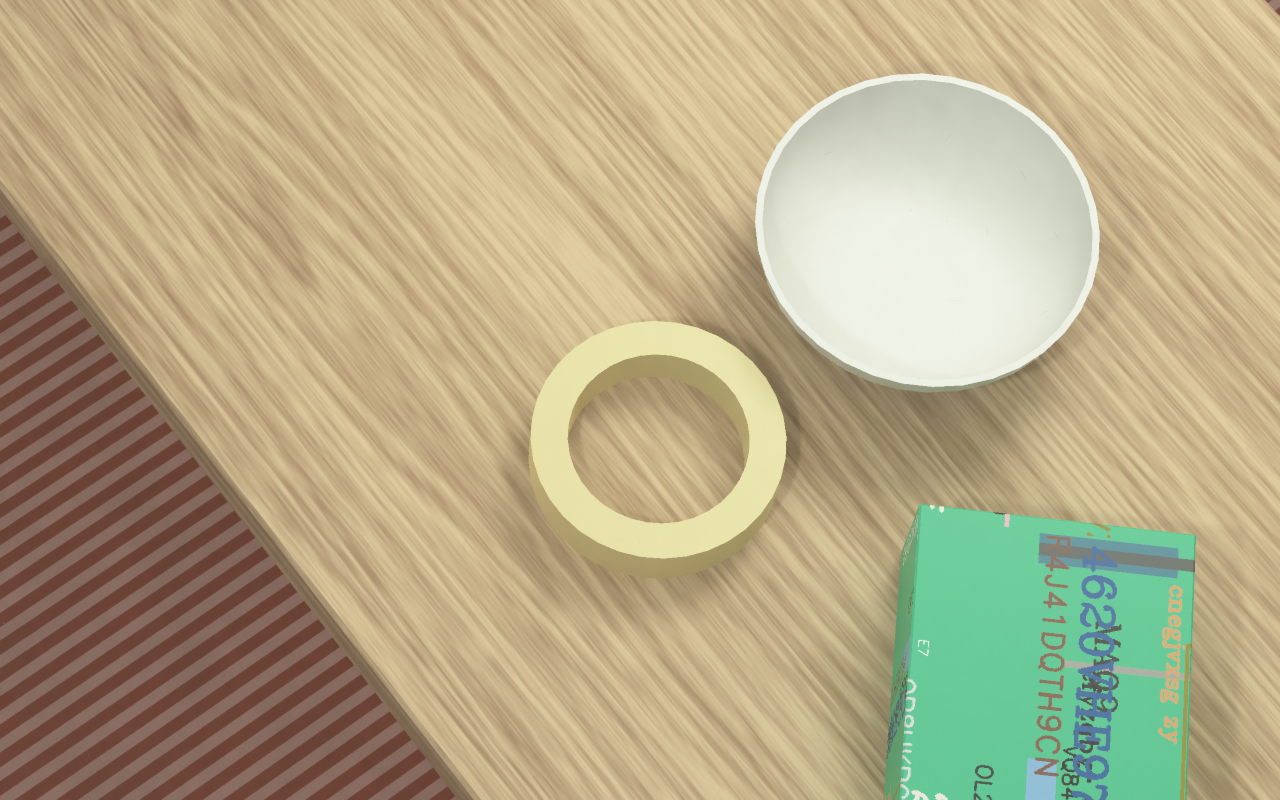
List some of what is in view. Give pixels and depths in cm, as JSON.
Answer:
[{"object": "bowl", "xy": [926, 232], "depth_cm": 158.4}]

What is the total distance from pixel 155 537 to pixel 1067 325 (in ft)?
2.590

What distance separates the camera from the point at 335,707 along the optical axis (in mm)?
2116

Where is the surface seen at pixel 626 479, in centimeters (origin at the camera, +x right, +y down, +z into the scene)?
(-0.6, 3.3, 153.4)

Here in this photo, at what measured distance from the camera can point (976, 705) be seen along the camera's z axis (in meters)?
1.443

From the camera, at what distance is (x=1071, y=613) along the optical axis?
1.461 m

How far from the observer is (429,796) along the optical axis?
209.9 centimetres

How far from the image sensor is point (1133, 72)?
1627 mm

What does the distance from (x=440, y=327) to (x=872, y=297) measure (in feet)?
0.611

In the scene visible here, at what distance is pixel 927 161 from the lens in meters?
1.588

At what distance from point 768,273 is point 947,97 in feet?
0.398

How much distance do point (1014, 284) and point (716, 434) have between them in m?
0.147

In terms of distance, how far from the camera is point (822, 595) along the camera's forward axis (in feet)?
4.986

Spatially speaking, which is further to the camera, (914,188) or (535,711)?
(914,188)

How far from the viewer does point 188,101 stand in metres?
1.589

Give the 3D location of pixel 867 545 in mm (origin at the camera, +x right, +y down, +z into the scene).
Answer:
(95, 61, 1530)
